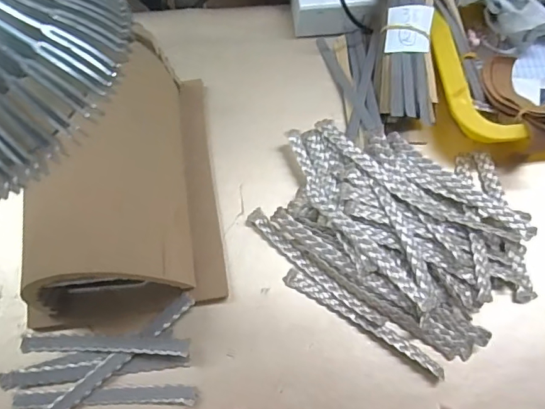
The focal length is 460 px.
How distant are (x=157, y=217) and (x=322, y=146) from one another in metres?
0.166

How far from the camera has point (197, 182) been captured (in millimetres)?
394

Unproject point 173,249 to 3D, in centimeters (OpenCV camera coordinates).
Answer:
(-7.2, 3.3, 33.3)

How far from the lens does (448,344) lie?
359 mm

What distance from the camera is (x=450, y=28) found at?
0.426m

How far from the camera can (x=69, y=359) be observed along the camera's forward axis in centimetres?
34.9

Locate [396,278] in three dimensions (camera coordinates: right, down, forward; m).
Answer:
(0.095, 0.057, 0.364)

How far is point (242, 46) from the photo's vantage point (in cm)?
46.7

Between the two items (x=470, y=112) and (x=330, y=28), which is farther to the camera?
(x=330, y=28)

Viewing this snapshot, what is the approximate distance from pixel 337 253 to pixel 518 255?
14.5 centimetres

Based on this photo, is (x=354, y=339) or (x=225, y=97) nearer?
(x=354, y=339)

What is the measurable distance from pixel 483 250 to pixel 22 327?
370 mm

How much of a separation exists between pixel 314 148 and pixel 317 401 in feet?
0.676

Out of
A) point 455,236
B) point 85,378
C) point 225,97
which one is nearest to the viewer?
point 85,378

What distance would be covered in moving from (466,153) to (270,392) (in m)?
0.266

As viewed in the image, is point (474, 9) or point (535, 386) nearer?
point (535, 386)

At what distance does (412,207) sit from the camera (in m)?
0.384

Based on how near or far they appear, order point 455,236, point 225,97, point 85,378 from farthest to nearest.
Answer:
point 225,97, point 455,236, point 85,378

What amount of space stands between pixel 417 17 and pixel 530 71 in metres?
0.127

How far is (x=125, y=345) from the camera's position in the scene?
0.345m

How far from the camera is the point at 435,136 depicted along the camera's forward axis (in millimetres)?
431

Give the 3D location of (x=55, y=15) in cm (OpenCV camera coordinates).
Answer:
(-6.1, -5.3, 12.7)

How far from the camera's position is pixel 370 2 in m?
0.439
